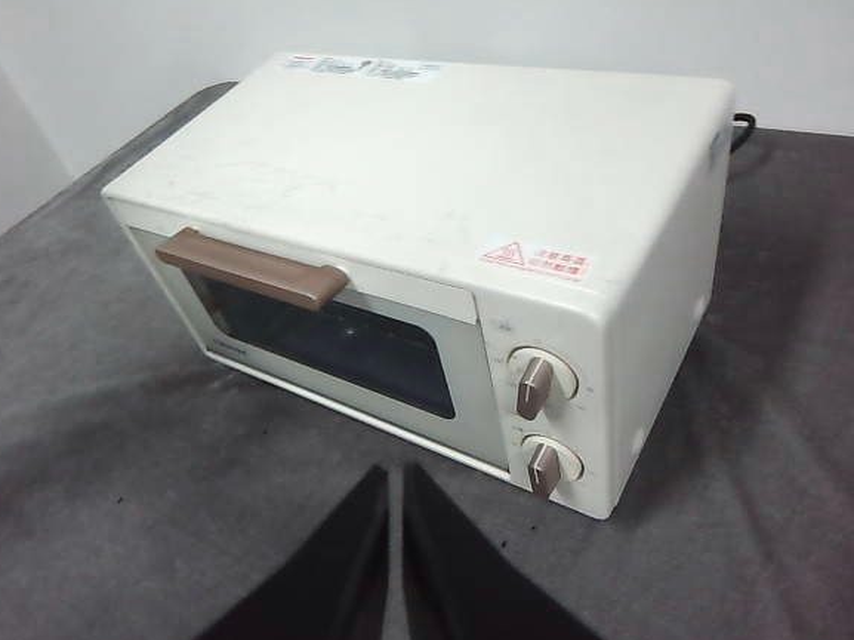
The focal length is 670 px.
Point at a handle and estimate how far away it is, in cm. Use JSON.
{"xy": [307, 286], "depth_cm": 35.9}
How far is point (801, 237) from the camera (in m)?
0.564
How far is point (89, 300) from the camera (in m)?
0.733
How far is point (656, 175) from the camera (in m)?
0.335
